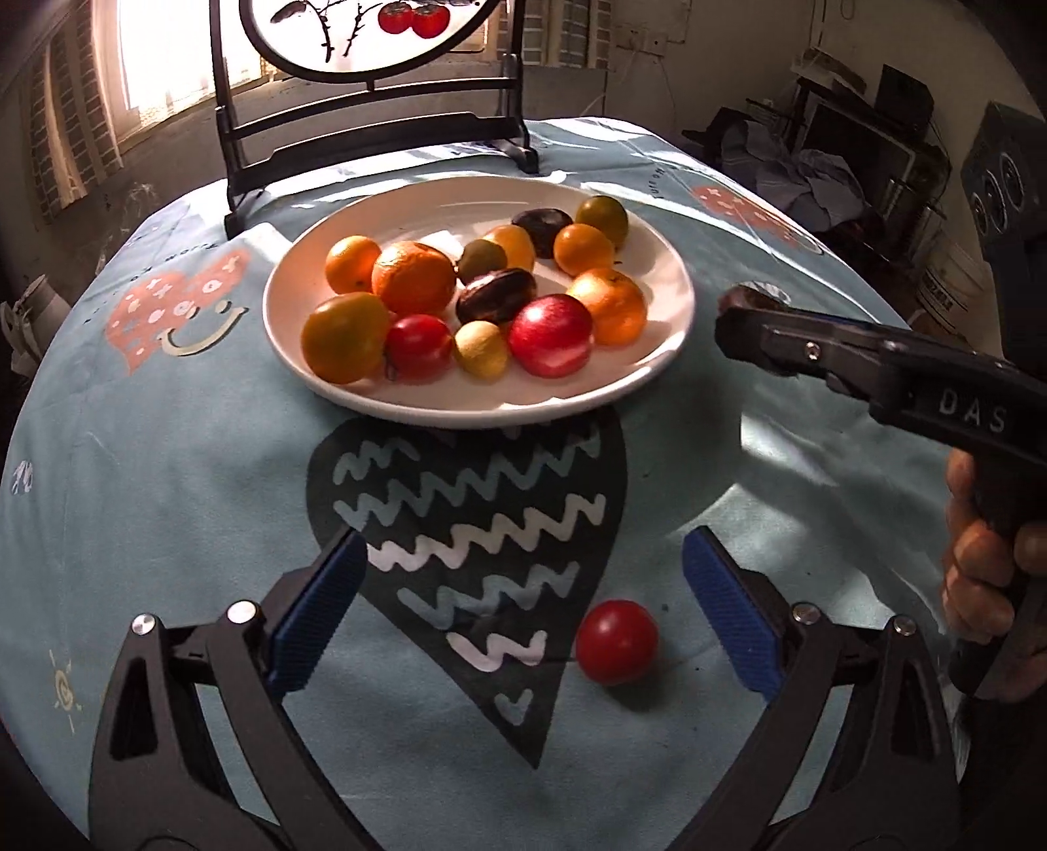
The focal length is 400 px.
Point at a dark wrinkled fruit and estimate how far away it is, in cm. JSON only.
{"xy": [496, 296], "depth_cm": 18.3}
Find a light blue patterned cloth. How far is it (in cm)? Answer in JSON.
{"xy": [456, 737], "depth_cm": 10.5}
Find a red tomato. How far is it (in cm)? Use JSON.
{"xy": [616, 645], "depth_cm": 11.2}
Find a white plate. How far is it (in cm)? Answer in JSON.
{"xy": [445, 214], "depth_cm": 29.4}
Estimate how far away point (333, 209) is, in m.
0.313
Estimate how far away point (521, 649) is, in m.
0.129
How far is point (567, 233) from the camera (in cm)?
23.5
